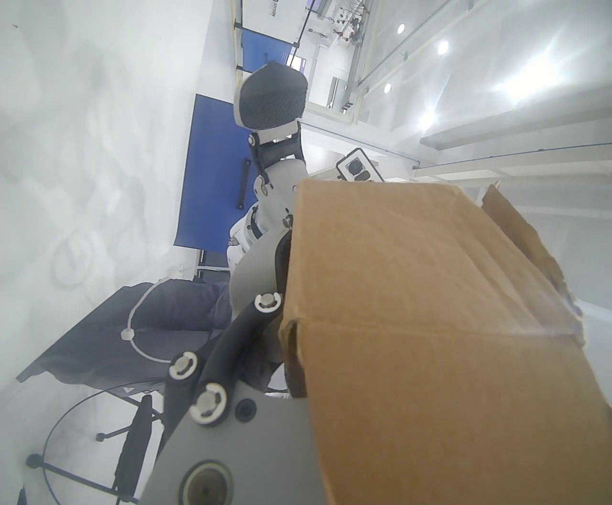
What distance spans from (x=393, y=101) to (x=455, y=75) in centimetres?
173.8

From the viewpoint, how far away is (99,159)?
0.218m

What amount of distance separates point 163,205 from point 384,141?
7753 mm

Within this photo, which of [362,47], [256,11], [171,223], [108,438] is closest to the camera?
[171,223]

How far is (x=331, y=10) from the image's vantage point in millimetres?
5687

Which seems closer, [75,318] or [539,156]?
[75,318]

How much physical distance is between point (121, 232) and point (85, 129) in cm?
13.7

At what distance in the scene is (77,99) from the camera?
0.169 metres

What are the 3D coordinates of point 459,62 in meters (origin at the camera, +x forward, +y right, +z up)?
(4.379, 3.363, 3.933)

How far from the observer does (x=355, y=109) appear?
6550mm

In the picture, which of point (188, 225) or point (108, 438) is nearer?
point (188, 225)

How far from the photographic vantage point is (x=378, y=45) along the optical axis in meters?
5.762

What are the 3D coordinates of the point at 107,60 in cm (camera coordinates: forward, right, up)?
(19.3, -17.6, 17.8)

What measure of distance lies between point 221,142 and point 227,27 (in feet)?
13.990

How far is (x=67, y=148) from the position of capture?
0.172 meters

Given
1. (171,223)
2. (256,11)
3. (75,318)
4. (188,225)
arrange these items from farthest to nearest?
1. (256,11)
2. (188,225)
3. (171,223)
4. (75,318)

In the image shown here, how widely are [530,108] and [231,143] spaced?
20.798 feet

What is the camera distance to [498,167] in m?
4.915

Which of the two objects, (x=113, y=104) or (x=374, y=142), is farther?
(x=374, y=142)

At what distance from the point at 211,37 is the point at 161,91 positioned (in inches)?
136.48

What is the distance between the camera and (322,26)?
19.665 ft

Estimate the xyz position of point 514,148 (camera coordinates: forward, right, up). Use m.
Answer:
(4.712, 4.802, 2.308)

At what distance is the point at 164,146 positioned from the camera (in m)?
0.385
